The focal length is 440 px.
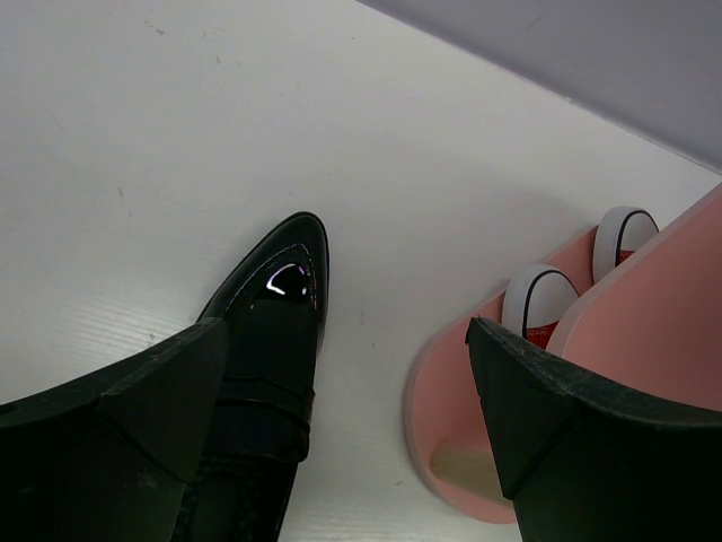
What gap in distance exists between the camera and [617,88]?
1.734 feet

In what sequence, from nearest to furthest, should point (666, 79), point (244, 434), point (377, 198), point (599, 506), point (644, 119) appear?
point (599, 506) → point (244, 434) → point (377, 198) → point (666, 79) → point (644, 119)

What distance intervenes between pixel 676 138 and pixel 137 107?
648mm

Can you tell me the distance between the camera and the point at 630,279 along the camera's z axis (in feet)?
0.807

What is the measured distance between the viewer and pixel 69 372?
0.309 metres

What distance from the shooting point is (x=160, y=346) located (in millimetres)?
116

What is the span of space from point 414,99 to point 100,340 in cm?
36.6

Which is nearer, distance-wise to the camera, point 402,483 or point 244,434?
point 244,434

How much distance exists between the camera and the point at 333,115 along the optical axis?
0.425 meters

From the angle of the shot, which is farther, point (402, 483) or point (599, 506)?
point (402, 483)

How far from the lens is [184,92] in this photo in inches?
14.99

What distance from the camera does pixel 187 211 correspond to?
360 millimetres

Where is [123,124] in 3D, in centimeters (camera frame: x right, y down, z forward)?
(-19.7, -12.5, 35.8)

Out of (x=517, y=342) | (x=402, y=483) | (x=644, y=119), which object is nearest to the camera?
(x=517, y=342)

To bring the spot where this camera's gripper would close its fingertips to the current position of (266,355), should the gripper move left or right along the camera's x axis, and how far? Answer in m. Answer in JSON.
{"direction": "left", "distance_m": 0.057}

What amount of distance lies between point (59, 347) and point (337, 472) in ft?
0.747

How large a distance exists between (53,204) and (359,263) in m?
0.244

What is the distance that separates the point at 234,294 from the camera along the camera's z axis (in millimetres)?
310

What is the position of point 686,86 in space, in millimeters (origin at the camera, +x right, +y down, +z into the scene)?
(377, -223, 510)

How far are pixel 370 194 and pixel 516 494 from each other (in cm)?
34.0

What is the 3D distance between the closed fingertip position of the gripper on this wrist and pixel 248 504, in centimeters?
16.8

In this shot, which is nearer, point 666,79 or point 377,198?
point 377,198

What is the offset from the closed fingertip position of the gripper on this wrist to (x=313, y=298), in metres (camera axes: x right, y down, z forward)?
(-0.031, -0.001, 0.174)

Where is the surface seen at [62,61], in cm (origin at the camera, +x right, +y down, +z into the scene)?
(-24.3, -17.4, 35.2)

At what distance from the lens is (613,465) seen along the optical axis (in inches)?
2.58

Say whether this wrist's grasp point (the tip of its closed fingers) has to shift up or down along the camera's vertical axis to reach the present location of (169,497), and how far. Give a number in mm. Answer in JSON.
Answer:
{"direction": "down", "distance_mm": 37}

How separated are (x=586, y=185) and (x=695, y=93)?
16.9cm
